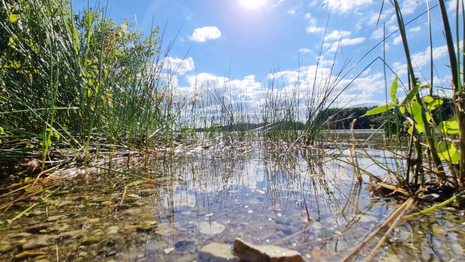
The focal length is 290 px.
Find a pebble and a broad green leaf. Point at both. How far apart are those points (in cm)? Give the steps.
Pebble: pixel (37, 242), depth ~ 37.5 cm
Broad green leaf: pixel (380, 109), depth ~ 50.3 cm
Difference in the image plane ~ 54.3 cm
Depth difference = 50.3 - 37.5 = 12.8 cm
Straight-line distance = sqrt(difference in the image plane**2 + depth difference**2) = sqrt(54.3**2 + 12.8**2) = 55.8 cm
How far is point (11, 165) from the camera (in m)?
0.70
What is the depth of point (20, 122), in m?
0.73
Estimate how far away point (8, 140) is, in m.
0.70
